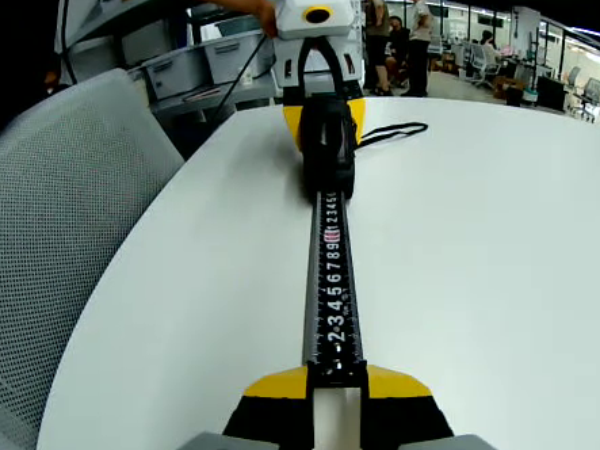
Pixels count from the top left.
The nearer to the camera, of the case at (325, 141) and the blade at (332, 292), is the blade.
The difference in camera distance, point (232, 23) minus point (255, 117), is 632mm.
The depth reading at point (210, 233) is 246mm.
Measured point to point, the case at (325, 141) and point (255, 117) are 352mm apart.
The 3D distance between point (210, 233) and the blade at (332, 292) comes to 136mm.
